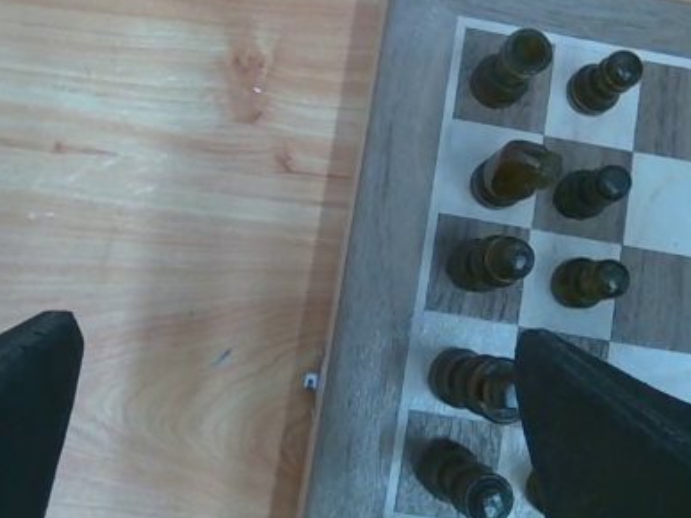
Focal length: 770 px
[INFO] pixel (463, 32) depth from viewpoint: 247 millimetres.
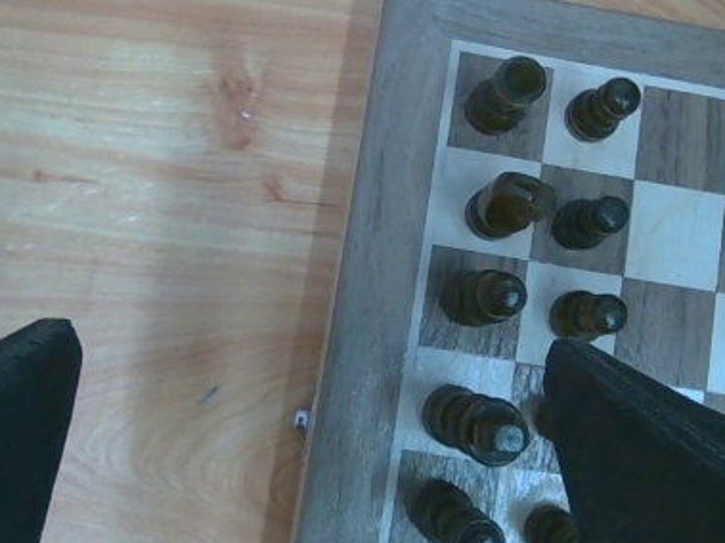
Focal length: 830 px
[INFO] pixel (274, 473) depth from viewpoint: 262 millimetres.
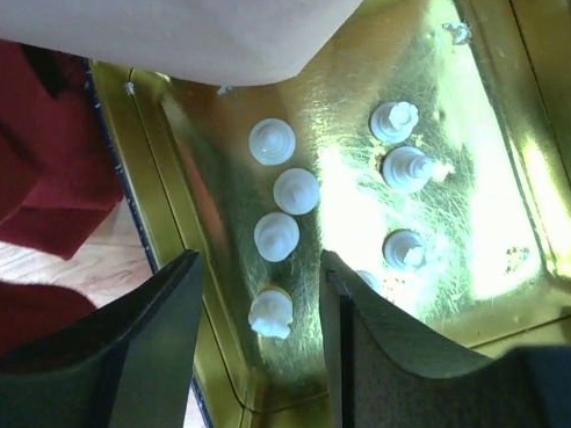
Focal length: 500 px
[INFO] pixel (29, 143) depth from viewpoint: 161 millimetres.
